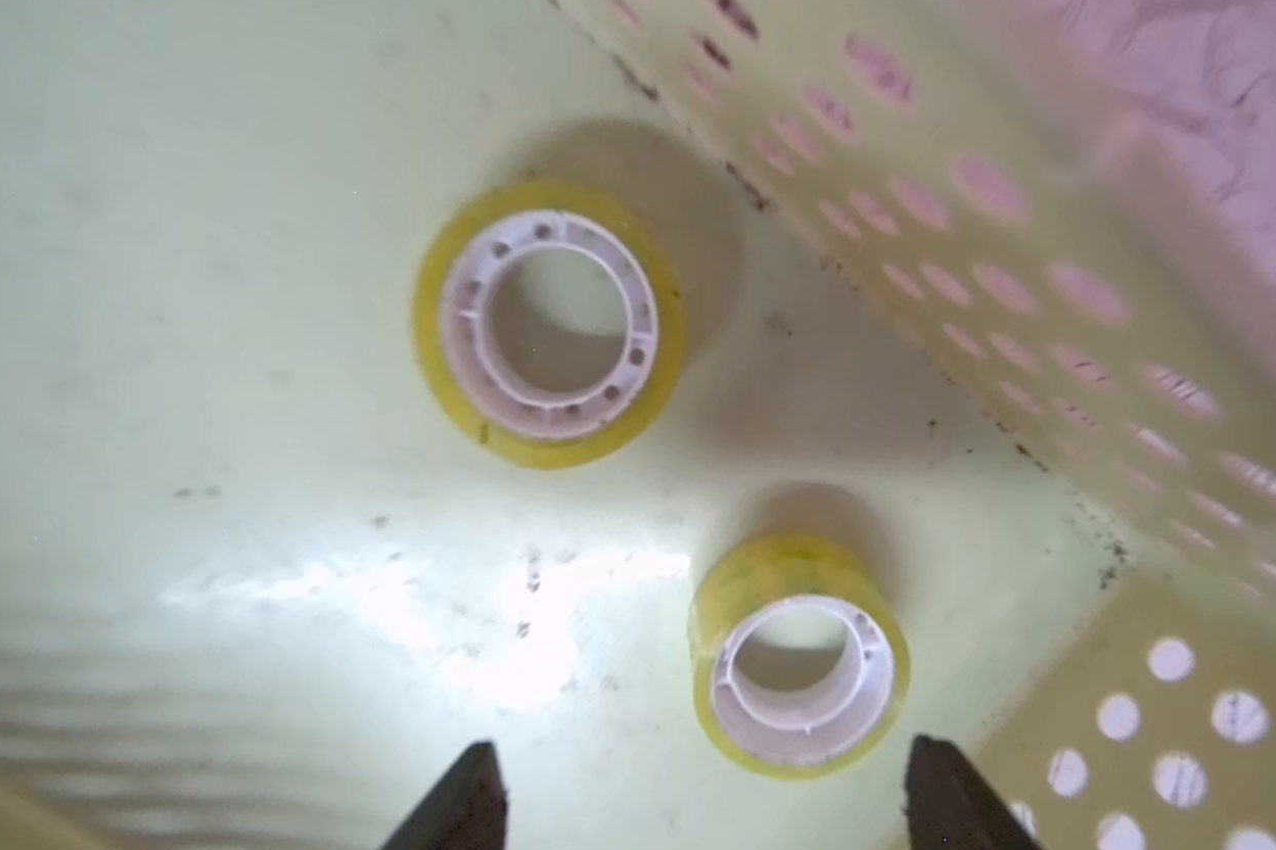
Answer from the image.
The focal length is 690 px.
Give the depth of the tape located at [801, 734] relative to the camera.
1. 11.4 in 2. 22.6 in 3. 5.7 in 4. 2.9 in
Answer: 3
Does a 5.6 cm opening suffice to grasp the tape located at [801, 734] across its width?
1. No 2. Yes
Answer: 2
